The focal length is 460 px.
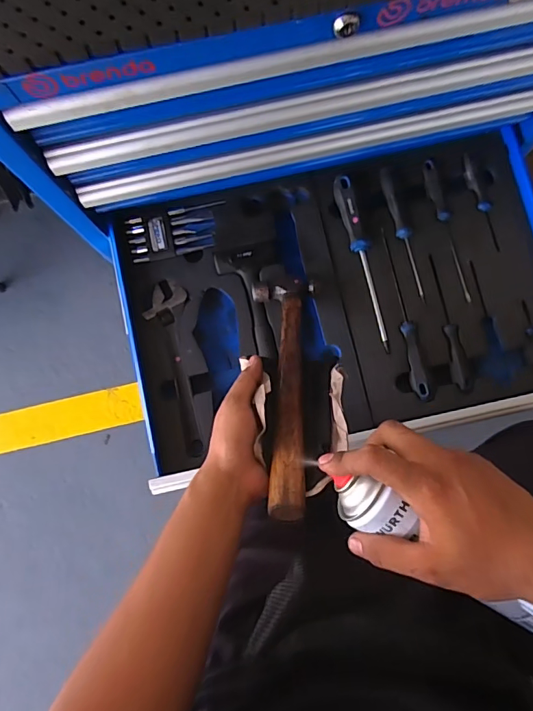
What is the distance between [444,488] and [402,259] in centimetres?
41.6

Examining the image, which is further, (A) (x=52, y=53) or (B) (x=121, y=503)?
(B) (x=121, y=503)

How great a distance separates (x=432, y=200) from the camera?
0.662 metres

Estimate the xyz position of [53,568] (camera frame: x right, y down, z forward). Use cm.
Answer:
(-58.9, 59.1, 128.1)

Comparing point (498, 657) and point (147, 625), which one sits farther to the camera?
point (498, 657)

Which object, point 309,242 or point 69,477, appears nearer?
point 309,242

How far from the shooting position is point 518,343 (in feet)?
2.097

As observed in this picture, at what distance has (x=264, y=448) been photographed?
17.51 inches

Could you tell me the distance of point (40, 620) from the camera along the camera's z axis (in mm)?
1283

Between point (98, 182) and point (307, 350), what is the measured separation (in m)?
0.345

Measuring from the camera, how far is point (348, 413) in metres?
0.624

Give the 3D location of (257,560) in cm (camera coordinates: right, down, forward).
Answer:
(-0.9, 22.4, 50.6)

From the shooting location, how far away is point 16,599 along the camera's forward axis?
127.6 centimetres

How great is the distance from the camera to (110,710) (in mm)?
302

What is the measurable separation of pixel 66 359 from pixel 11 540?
521 millimetres

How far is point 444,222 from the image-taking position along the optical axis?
0.655 m

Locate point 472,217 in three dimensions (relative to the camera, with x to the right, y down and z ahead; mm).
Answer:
(293, -196, 658)

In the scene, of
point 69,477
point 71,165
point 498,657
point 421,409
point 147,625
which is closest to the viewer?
point 147,625

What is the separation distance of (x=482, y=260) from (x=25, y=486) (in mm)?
1267

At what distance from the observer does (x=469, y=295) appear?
0.644 meters

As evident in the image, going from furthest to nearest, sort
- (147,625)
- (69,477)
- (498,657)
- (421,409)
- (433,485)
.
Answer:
(69,477)
(421,409)
(498,657)
(147,625)
(433,485)

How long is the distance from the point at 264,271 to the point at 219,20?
0.332 metres

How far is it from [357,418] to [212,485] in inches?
10.85
